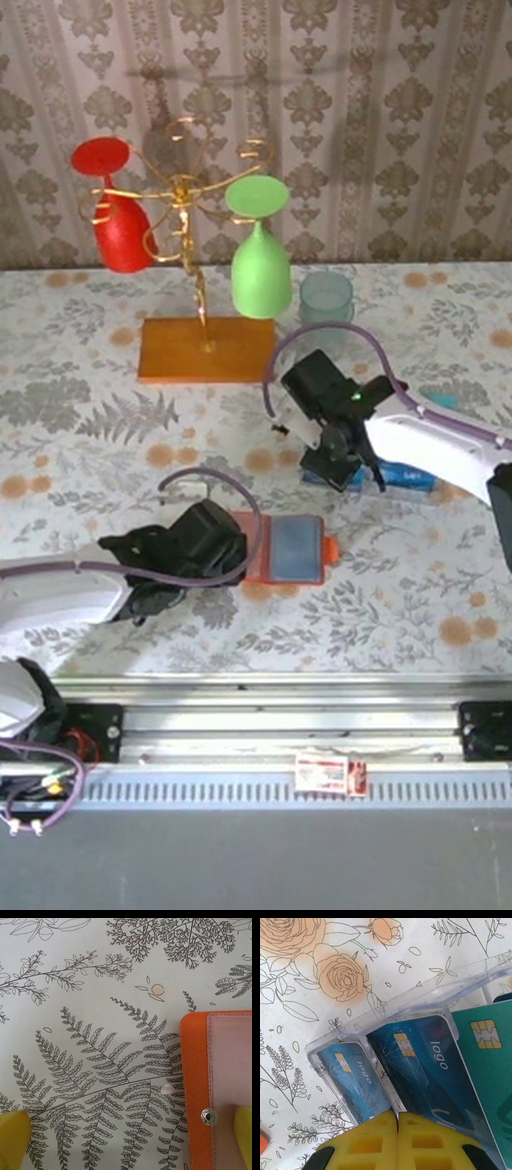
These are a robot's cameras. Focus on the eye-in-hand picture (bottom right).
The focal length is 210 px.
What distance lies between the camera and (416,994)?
12.8cm

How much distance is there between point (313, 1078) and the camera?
12.8 centimetres

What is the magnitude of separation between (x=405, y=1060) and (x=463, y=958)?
94 millimetres

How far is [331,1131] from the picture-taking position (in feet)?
0.447

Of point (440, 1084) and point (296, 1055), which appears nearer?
point (440, 1084)

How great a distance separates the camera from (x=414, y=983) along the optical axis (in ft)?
0.435

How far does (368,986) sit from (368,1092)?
0.064 metres

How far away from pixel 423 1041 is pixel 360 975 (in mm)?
70

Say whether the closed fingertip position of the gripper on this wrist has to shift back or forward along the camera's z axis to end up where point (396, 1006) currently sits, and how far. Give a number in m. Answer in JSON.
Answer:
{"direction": "forward", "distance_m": 0.031}

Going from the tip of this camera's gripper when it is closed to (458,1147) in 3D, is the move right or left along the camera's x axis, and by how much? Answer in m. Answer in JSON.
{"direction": "right", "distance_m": 0.017}

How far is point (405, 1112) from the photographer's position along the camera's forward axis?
86 mm

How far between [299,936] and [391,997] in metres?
0.061

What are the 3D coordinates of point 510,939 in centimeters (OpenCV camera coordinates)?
(9.1, -7.6, 14.4)

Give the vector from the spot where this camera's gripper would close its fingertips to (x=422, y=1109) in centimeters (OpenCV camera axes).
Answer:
(1.2, -0.4, 0.5)

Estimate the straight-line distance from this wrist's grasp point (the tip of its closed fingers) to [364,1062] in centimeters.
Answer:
3.1

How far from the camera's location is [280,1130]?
12.8 cm

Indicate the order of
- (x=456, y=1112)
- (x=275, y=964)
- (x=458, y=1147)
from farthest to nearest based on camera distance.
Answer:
(x=275, y=964)
(x=456, y=1112)
(x=458, y=1147)

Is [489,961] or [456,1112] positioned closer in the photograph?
[456,1112]

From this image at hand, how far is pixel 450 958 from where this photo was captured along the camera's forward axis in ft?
0.444

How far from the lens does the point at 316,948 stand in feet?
0.380

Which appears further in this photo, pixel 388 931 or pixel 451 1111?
pixel 388 931

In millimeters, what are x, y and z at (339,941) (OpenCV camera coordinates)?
(-27, -58, 118)

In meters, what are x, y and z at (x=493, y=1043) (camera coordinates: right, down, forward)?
(0.036, 0.000, 0.067)

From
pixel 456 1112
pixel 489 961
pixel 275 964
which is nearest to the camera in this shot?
pixel 456 1112

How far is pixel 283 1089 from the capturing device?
12.5 cm

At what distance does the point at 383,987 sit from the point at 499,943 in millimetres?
92
